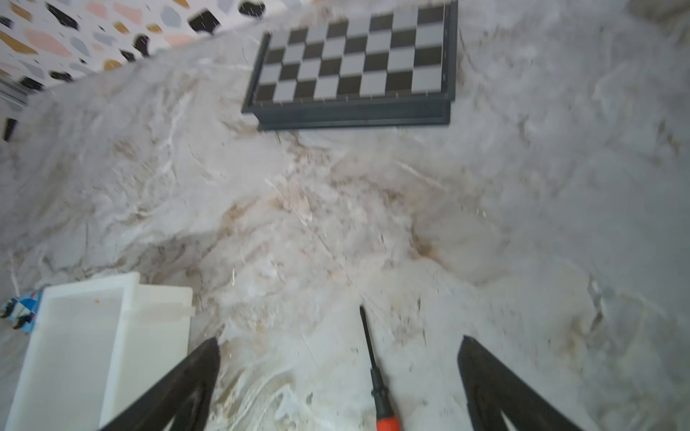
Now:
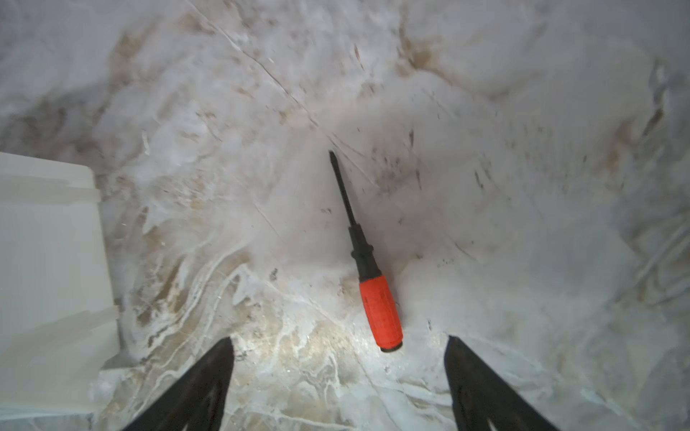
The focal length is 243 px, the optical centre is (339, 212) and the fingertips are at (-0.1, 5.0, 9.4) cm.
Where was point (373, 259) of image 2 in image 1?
[388, 399]
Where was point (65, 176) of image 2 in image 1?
[178, 299]
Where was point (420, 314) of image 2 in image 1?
out of view
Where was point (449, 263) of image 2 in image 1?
[449, 413]
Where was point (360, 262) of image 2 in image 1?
[378, 401]
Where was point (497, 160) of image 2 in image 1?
[483, 331]
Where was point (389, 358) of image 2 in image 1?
out of view
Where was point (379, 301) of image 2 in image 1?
out of view
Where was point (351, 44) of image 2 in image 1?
[379, 233]
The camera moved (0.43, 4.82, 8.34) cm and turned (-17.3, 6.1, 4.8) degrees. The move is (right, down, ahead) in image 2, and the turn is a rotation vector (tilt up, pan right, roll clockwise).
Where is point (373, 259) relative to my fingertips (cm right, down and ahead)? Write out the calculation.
Same point in image 1: (388, 399)
Lens distortion: small, but non-square pixels can throw off triangulation
Estimated depth ≈ 15.6 cm
Right of the camera ≈ 2.2 cm
Down from the camera ≈ 2.8 cm
From the fingertips = (right, down, depth) − fingertips = (2.2, 2.8, 15.6) − (-0.1, 5.0, 9.4) = (2.3, -2.2, 6.2) cm
Between the fingers? no
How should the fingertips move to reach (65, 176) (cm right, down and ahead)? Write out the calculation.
Same point in image 1: (178, 299)
Lens distortion: small
With the camera's turn undone = (178, 299) rotated by (17.3, -6.1, -4.8) degrees = (156, 240)
Parallax in x = 156 − 65 = 91 px
Pixels from centre = 156 − 339 = -183 px
Depth = (focal length × move right − pixels from centre × move ahead) / parallax = (243 × 0.43 − (-183) × 8.34) / 91 = (104.49 − (-1526.22)) / 91 = 1630.71 / 91 = 17.9 cm
Right of the camera ≈ -20.3 cm
Down from the camera ≈ -2.4 cm
From the fingertips = (right, down, depth) − fingertips = (-20.3, -2.4, 17.9) − (-0.1, 5.0, 9.4) = (-20.2, -7.4, 8.5) cm
Between the fingers? no
